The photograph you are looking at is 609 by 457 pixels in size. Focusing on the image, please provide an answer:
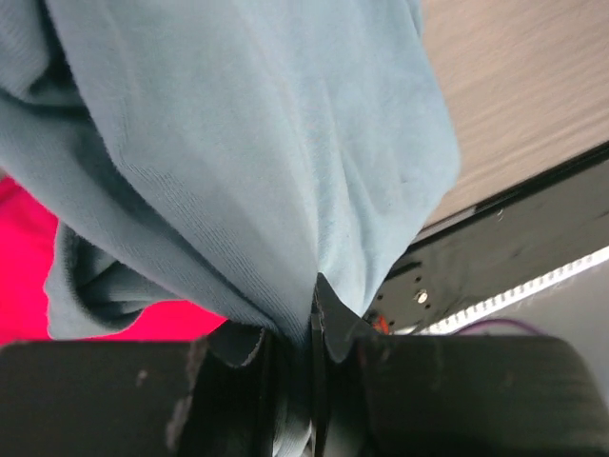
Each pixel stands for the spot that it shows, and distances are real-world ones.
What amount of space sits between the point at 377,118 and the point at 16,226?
25.2 centimetres

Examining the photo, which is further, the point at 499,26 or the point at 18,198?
the point at 499,26

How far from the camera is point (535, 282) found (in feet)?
1.310

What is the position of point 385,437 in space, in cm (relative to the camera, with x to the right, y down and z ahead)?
(0.6, 1.6, 2.9)

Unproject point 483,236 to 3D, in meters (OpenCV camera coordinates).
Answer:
(0.171, 0.006, 0.357)

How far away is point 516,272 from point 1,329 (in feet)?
1.507

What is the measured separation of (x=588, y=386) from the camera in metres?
0.033

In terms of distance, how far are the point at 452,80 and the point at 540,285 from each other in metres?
0.257

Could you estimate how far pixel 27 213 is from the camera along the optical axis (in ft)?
0.801

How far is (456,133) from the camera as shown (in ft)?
0.983

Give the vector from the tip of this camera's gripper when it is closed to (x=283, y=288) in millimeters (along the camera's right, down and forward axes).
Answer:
(-2, -3, -53)

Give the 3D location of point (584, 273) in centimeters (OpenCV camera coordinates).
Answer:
(30.7, 4.7, 40.6)

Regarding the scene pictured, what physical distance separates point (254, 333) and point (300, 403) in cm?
3.2

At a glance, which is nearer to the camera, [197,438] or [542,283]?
[197,438]

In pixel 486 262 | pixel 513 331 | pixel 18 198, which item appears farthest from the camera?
pixel 513 331

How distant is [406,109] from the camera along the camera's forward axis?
26.1cm

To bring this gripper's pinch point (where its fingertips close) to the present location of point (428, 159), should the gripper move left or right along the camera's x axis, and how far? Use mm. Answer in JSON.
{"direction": "right", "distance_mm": 96}

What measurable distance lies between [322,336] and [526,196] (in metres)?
0.335

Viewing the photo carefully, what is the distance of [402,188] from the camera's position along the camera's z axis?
273 mm

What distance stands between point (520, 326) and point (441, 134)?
0.924ft

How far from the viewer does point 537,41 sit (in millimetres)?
276

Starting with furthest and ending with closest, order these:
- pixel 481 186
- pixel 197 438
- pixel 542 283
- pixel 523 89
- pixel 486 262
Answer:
pixel 542 283 > pixel 486 262 > pixel 481 186 > pixel 523 89 > pixel 197 438

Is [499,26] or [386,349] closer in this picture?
[386,349]

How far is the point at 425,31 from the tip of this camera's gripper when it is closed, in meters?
0.210

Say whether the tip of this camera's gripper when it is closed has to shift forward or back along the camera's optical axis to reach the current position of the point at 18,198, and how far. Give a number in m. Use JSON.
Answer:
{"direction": "forward", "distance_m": 0.095}

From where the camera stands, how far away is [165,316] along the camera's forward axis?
0.309 m

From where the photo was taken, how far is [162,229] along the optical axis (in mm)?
88
